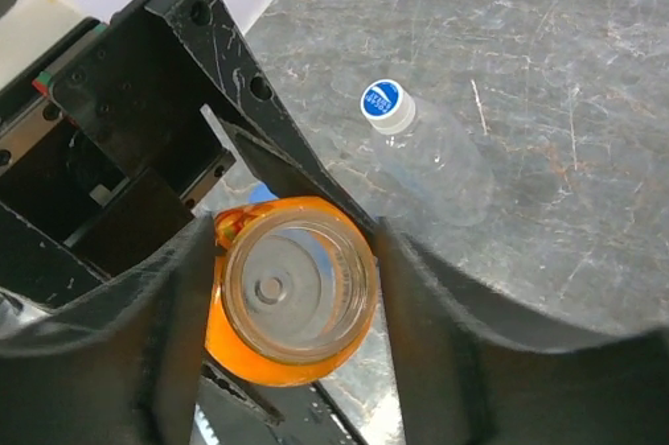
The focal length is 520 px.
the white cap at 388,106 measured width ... 3.6 centimeters.
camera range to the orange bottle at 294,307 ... 13.6 centimeters.
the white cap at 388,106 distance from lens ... 32.5 centimeters.
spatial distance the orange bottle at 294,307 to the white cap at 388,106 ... 21.0 centimeters.
